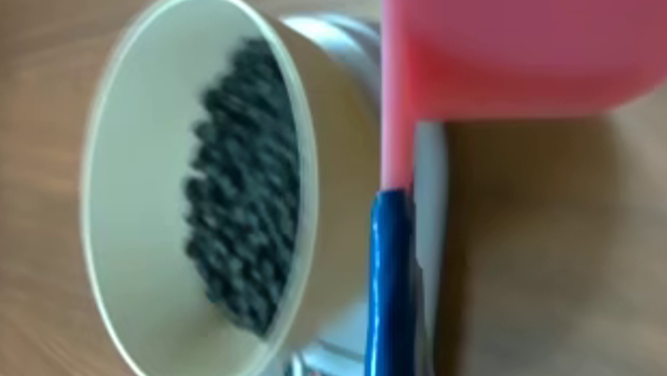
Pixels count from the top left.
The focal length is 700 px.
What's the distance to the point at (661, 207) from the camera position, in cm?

That's 25 centimetres.

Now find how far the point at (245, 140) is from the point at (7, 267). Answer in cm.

It's about 47 centimetres.

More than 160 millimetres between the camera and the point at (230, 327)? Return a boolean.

true

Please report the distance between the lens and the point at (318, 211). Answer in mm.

Close to 241 millimetres.

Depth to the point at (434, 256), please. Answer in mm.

312 millimetres, roughly.

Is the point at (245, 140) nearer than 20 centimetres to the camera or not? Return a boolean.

false

